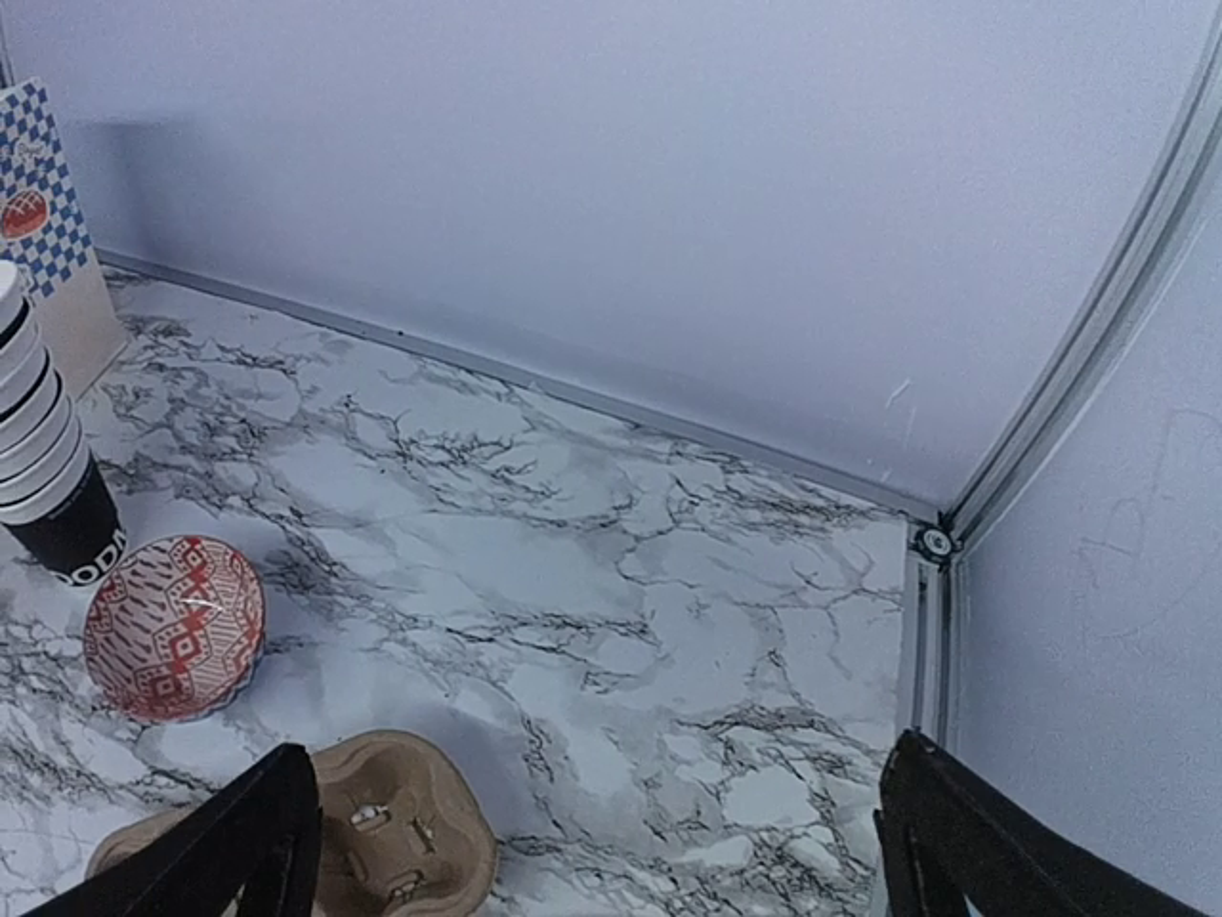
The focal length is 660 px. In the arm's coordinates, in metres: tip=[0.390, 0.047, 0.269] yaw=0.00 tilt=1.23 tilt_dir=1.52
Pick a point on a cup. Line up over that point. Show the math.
Cup: at (69, 526)
Going straight down, the gripper lands at: (536, 914)
Offset right in the picture ≈ -0.298 m
Offset up in the picture ≈ 0.160 m
Picture right, in the arm's axes = (cos(yaw), sin(yaw)) = (cos(0.00), sin(0.00)) = (1.000, 0.000)
Picture up, in the arm's axes = (-sin(yaw), cos(yaw)) = (0.000, 1.000)
Move = offset right · picture right + offset up · picture up = -0.298 · (1.000, 0.000) + 0.160 · (0.000, 1.000) = (-0.298, 0.160) m
Target = tip + move = (0.390, 0.047) + (-0.298, 0.160) = (0.092, 0.207) m
Distance to move = √((-0.298)² + 0.160²) = 0.338 m
Lined up before the move (within 0.02 m)? 0.338 ≥ 0.02, so no
